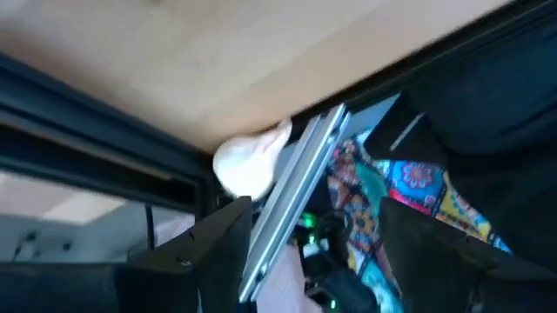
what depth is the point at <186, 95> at About 16.7 cm
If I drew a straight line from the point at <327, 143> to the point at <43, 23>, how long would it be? About 16.7 cm
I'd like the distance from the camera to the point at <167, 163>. About 19.9 cm
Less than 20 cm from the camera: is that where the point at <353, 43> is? Yes
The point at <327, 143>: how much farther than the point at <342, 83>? About 2.8 cm
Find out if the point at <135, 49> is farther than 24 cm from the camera No
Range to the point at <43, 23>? About 11.7 cm
